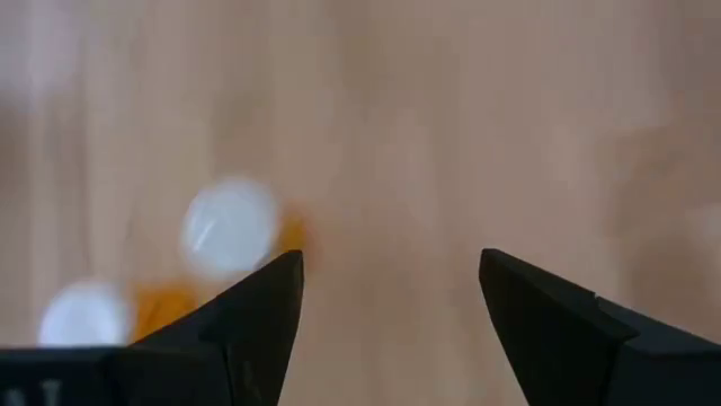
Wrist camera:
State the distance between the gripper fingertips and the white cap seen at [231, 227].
3.8 inches.
